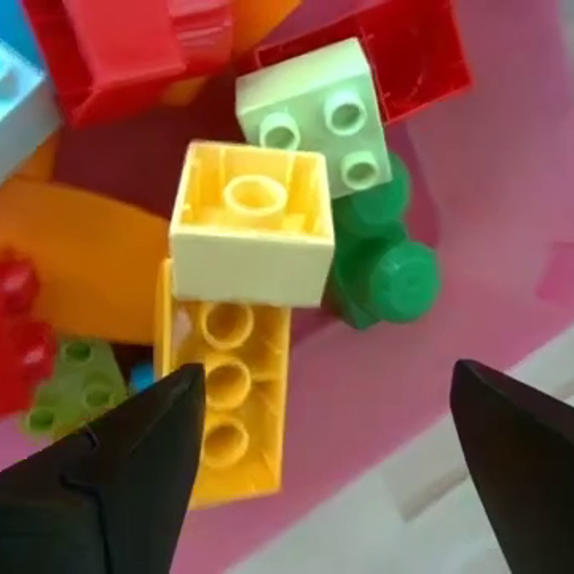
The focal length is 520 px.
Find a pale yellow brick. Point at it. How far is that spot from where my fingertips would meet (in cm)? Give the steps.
Where the fingertips would meet: at (334, 382), depth ~ 11.0 cm
Pale yellow brick: at (252, 225), depth ~ 10.5 cm
Forward = object depth - fingertip depth = 10.5 - 11.0 = -0.5 cm
Right of the fingertips ~ -1.7 cm
Down from the fingertips ~ -3.2 cm
Straight-line distance = sqrt(forward**2 + right**2 + down**2) = sqrt((-0.5)**2 + (-1.7)**2 + (-3.2)**2) = 3.7 cm
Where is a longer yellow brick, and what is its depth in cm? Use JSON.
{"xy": [222, 383], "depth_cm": 13.3}
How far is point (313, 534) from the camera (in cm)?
22.2
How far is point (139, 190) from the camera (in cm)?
16.5
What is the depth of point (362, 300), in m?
0.169
